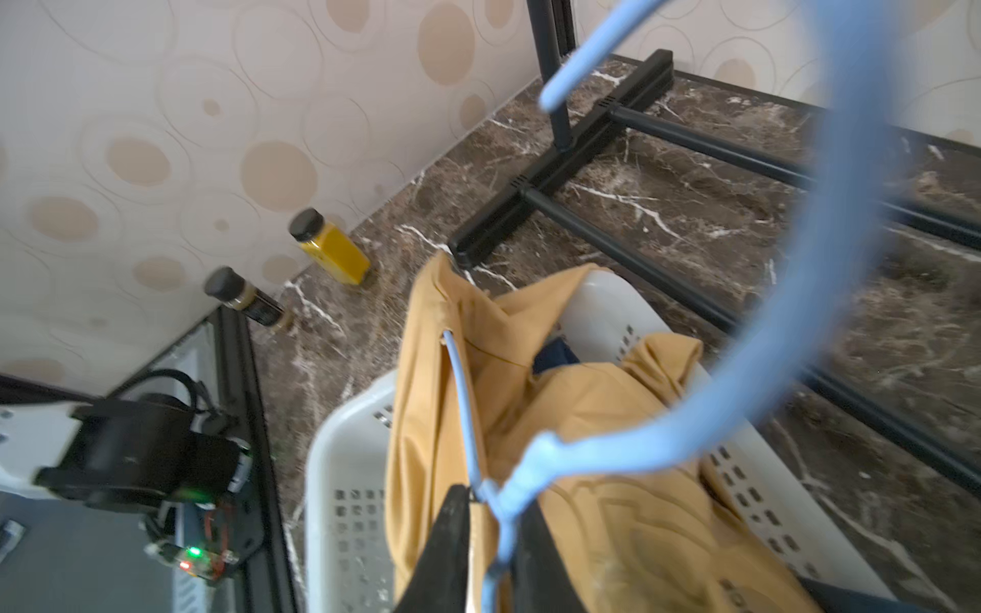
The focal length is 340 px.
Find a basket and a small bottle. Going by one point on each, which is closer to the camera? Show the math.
Basket: pixel (608, 317), depth ≈ 25.2 cm
Small bottle: pixel (322, 239), depth ≈ 43.2 cm
Compare the depths: 25.2 < 43.2
Answer: basket
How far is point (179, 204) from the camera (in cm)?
48.4
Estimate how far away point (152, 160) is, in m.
0.443
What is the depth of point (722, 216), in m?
0.355
